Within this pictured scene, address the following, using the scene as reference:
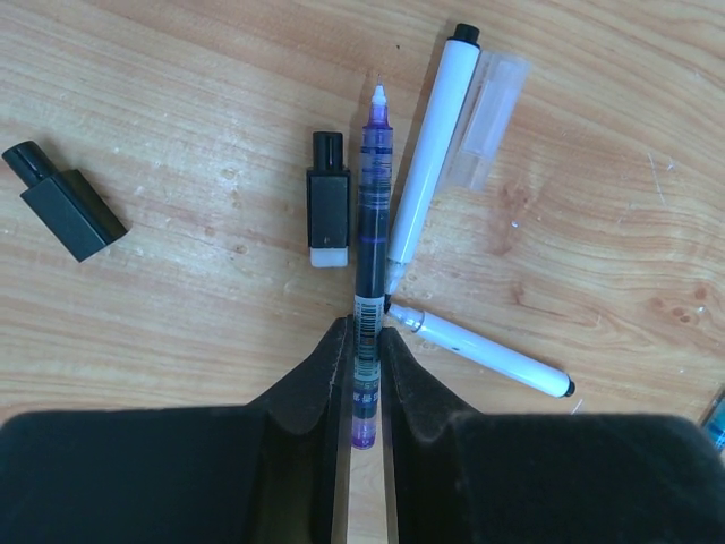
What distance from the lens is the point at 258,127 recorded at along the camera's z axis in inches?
5.17

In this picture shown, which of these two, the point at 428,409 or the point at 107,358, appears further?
the point at 107,358

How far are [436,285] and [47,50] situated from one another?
133 mm

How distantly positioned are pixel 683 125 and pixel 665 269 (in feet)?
0.17

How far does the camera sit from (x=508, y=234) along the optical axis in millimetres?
154

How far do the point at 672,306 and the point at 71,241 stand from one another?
8.34 inches

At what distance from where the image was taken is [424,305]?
158 millimetres

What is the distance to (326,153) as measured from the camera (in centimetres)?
12.8

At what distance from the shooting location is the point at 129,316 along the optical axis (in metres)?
0.14

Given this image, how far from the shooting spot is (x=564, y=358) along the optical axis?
0.574ft

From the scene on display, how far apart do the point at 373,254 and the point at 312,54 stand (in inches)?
2.37

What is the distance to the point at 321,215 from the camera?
0.13 metres

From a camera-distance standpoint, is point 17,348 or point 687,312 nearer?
point 17,348

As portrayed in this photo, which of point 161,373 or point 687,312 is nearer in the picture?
point 161,373

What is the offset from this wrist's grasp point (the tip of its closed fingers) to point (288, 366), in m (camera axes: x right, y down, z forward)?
(-0.028, 0.014, 0.009)

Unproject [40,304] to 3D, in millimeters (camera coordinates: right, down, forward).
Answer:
(-105, 9, 139)

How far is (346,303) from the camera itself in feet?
0.51

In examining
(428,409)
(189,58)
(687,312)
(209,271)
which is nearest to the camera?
(428,409)

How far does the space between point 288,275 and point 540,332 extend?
0.320ft

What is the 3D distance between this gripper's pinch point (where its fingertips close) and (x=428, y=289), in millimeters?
27

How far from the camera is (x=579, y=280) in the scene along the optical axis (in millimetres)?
164

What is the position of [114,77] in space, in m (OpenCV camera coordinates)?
(-0.071, -0.055, 0.122)

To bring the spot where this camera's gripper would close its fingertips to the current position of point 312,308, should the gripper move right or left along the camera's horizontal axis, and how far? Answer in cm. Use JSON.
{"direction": "left", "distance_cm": 1.9}

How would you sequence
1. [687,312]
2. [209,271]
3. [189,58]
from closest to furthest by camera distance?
[189,58] < [209,271] < [687,312]

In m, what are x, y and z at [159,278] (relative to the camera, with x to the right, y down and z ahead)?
(-0.068, 0.001, 0.142)

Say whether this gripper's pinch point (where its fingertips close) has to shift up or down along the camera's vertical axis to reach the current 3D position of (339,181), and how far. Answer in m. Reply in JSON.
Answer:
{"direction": "up", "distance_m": 0.046}

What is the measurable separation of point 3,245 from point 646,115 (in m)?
0.21
